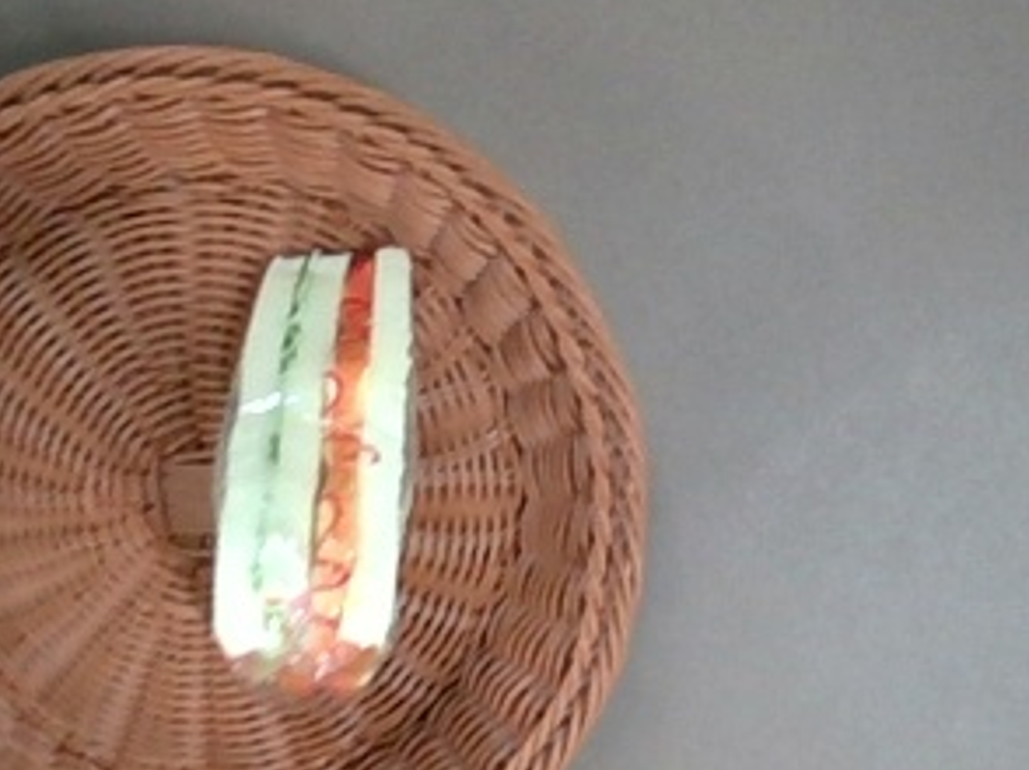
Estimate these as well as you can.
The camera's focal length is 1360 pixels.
Q: width of the sandwich more than 10 cm?
[1] No
[2] Yes
A: 1
Q: Give the horizontal direction the sandwich has to move in to be centred in the image.
[1] left
[2] right
A: 2
